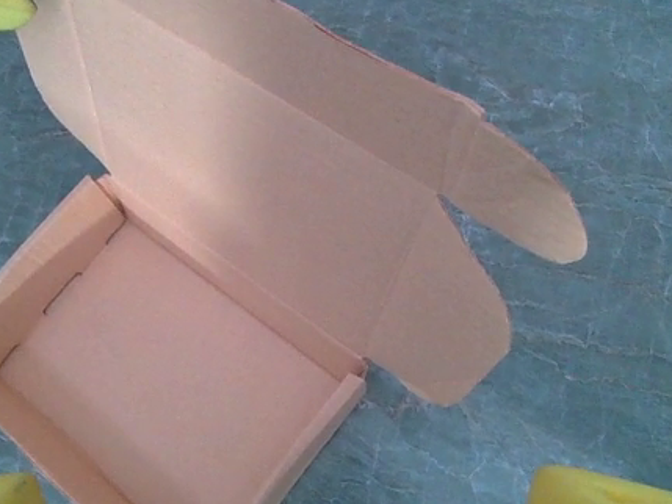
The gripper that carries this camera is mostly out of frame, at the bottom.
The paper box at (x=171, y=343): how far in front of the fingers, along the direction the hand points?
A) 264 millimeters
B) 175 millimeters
B)
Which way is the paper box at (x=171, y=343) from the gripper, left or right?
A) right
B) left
B)
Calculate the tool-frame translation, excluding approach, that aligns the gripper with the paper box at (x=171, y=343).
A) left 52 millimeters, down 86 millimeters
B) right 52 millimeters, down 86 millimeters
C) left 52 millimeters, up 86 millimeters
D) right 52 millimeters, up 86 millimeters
A)
